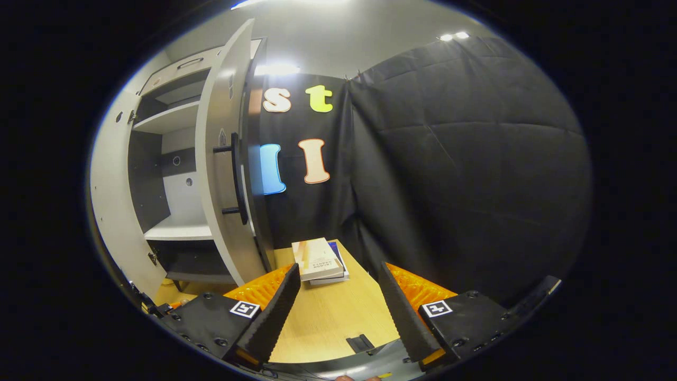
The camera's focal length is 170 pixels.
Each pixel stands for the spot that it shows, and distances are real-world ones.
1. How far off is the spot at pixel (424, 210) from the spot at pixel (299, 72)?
~1322 mm
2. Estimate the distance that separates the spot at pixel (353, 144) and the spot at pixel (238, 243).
~982 mm
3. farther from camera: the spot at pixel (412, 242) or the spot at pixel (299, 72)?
the spot at pixel (299, 72)
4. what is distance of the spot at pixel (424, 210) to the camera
~676 mm
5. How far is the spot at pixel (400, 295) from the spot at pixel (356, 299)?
~580 mm
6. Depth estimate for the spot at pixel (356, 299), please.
~520 mm
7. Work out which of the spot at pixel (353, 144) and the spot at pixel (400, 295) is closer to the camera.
the spot at pixel (400, 295)
